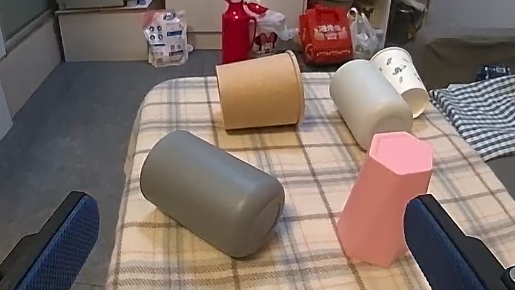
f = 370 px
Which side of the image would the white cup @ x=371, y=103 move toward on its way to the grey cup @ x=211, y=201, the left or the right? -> left
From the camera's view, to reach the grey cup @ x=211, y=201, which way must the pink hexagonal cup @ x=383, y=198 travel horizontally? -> left
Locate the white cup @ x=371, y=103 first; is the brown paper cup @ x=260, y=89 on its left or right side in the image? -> left
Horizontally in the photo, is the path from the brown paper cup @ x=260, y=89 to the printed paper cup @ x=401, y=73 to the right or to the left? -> right
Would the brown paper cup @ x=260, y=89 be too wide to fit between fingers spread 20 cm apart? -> No.
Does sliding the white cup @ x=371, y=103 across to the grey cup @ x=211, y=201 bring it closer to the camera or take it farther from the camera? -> closer
